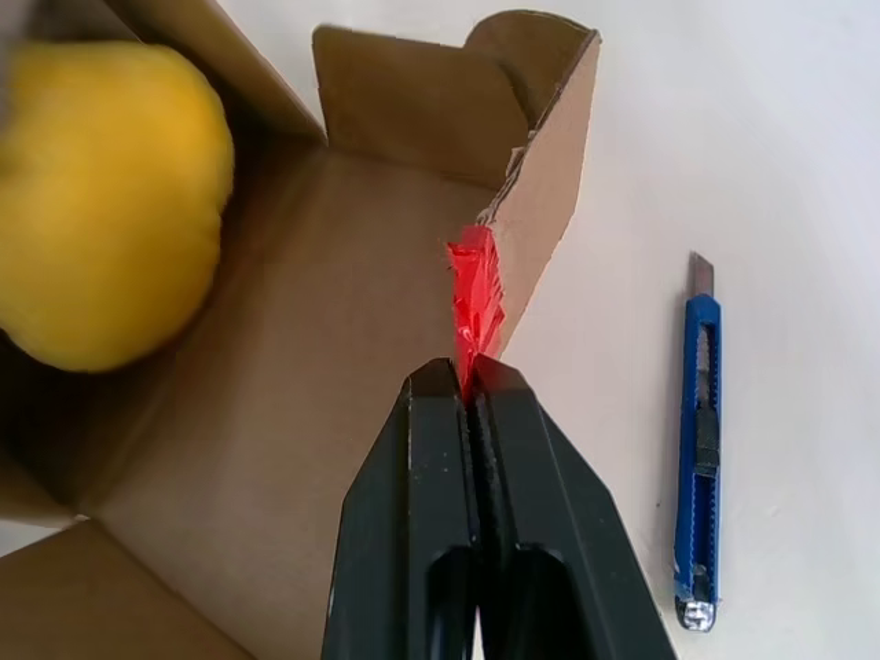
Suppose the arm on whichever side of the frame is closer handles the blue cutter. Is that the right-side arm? yes
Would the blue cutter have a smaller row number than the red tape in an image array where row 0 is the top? no
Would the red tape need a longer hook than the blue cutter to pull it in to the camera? no
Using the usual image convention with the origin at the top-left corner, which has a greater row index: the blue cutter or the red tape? the blue cutter
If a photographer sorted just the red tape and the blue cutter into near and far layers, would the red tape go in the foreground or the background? the foreground
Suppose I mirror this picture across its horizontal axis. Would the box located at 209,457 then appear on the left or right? left
